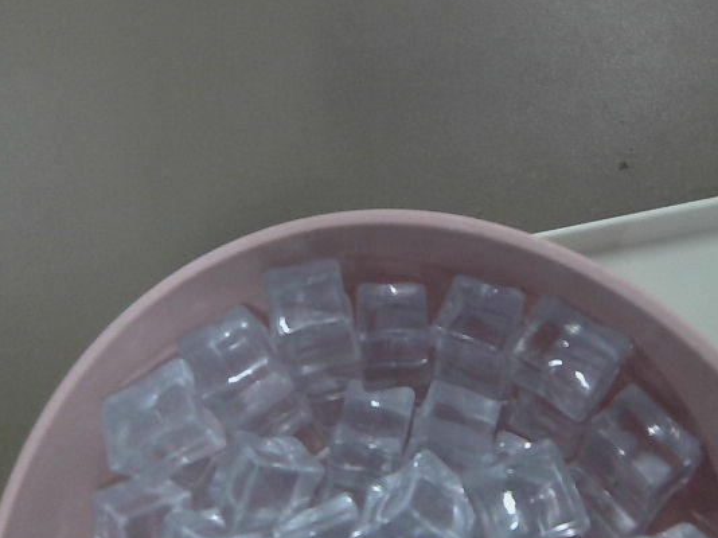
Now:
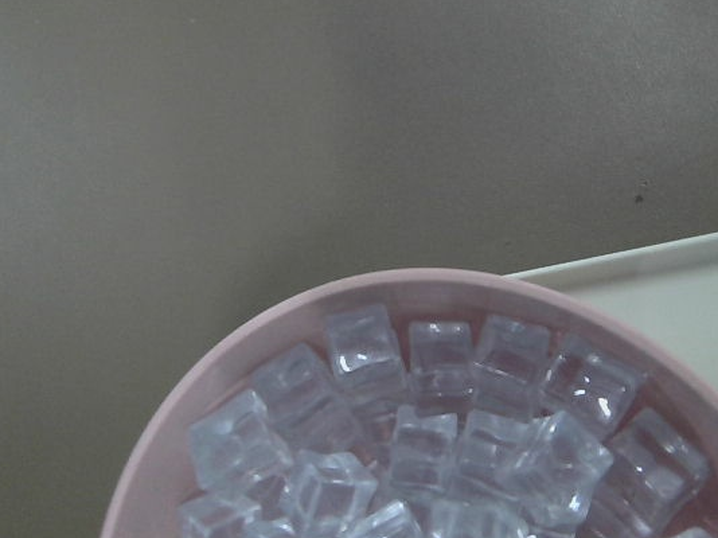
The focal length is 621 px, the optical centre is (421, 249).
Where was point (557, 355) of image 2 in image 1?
[531, 324]
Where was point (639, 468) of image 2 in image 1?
[622, 452]
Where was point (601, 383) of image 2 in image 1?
[581, 355]
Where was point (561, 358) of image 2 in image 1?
[535, 327]
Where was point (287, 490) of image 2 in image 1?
[218, 476]
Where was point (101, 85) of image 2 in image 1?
[46, 44]
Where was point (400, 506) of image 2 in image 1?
[347, 500]
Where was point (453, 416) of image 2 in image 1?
[410, 390]
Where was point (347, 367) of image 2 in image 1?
[288, 329]
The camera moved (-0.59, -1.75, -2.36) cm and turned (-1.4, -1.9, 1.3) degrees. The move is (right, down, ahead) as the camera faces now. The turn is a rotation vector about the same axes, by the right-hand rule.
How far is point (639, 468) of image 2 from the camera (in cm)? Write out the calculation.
In image 1: (622, 452)
Lens distortion: small
Without the rotation = (622, 452) rotated by (1.4, 1.9, -1.3) degrees = (648, 433)
Disparity in y = 433 - 468 = -35 px
Pixels from centre = 433 - 249 = 184 px
Depth = (focal length * move down - pixels from centre * move ahead) / disparity = (621 * (-1.75) - 184 * (-2.36)) / (-35) = (-1086.75 - (-434.24)) / (-35) = -652.51 / (-35) = 18.6 cm
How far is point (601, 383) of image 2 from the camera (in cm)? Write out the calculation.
In image 1: (581, 355)
Lens distortion: small
Without the rotation = (581, 355) rotated by (1.4, 1.9, -1.3) degrees = (605, 336)
Disparity in y = 336 - 383 = -47 px
Pixels from centre = 336 - 249 = 87 px
Depth = (focal length * move down - pixels from centre * move ahead) / disparity = (621 * (-1.75) - 87 * (-2.36)) / (-47) = (-1086.75 - (-205.32)) / (-47) = -881.43 / (-47) = 18.8 cm
